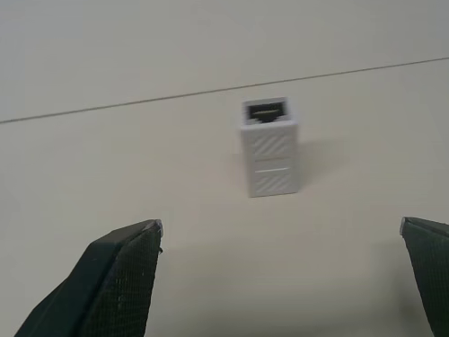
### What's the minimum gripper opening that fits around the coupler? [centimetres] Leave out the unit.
1.9

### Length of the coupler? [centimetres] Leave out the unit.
3.8

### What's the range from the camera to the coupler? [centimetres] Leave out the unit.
12.6

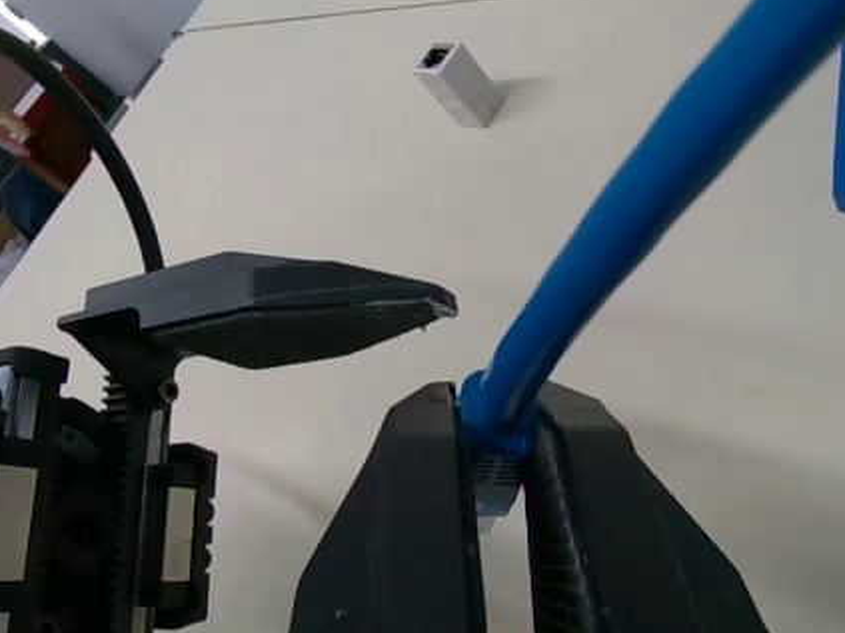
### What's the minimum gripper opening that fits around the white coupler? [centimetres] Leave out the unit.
2.2

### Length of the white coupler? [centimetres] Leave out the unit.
3.9

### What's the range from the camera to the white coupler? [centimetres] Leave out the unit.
31.4

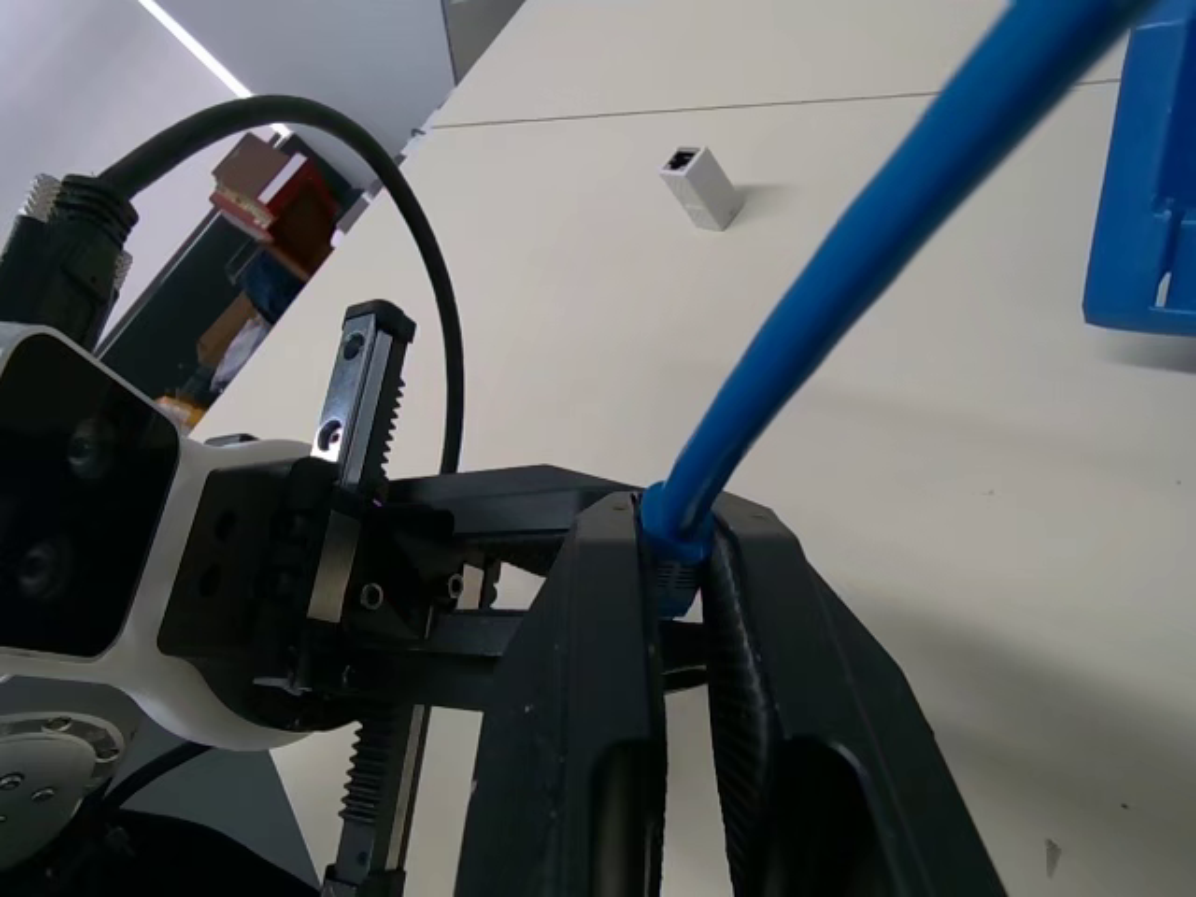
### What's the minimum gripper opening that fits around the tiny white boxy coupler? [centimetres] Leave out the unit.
2.2

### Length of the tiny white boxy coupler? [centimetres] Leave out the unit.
4.0

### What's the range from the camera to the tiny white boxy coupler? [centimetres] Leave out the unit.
31.0

